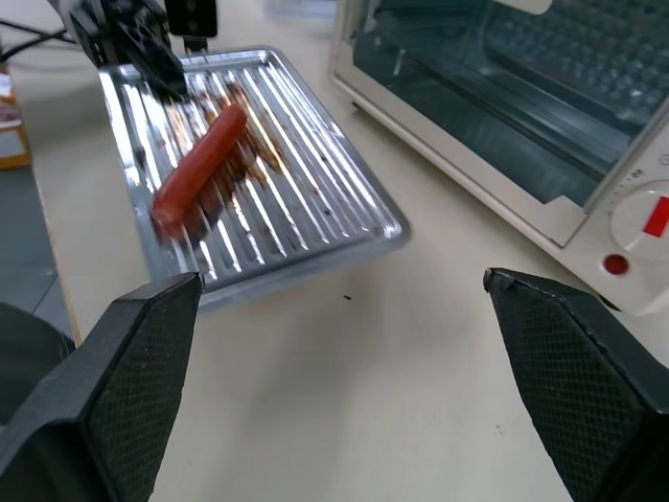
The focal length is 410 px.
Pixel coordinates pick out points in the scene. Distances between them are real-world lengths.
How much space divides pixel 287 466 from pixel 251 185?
157 millimetres

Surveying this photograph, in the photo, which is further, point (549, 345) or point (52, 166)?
point (52, 166)

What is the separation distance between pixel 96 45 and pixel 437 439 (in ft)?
1.102

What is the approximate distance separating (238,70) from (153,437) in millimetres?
325

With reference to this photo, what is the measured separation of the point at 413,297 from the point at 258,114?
172 mm

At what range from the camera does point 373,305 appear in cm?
25.0

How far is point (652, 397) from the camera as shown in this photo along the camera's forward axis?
5.6 centimetres

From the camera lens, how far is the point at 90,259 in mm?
254

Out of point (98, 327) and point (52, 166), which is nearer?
point (98, 327)

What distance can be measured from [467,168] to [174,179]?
0.205 meters

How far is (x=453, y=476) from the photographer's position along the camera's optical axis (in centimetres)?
18.8

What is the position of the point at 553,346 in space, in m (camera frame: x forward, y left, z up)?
(0.074, -0.041, -0.017)

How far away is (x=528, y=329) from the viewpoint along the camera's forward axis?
0.273ft

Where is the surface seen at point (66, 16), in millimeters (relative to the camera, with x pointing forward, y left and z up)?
(298, 193, 173)

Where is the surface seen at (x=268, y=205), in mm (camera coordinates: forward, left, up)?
(245, 36, 27)

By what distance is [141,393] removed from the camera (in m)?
0.067

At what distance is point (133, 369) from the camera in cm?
6.5

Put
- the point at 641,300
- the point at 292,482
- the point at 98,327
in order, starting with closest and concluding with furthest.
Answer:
the point at 98,327 → the point at 292,482 → the point at 641,300

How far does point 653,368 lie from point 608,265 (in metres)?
0.230

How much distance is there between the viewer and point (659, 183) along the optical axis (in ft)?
0.709

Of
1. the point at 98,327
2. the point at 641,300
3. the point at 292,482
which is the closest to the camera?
the point at 98,327

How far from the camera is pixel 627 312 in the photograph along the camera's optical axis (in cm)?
26.0

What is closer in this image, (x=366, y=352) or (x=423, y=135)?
(x=366, y=352)
